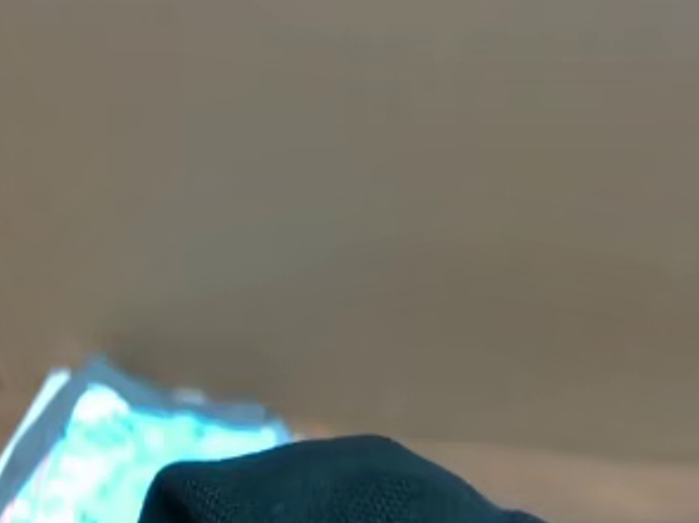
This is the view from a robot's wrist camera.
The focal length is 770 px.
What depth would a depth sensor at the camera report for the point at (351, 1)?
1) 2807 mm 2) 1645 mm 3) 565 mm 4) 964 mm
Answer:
3
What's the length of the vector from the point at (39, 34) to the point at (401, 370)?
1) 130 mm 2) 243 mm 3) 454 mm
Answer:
3
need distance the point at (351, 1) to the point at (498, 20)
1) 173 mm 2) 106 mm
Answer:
2
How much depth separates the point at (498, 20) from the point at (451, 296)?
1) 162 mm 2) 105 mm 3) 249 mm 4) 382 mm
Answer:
1
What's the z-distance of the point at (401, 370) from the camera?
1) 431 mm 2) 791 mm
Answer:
2
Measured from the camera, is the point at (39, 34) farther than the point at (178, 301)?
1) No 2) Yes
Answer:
1
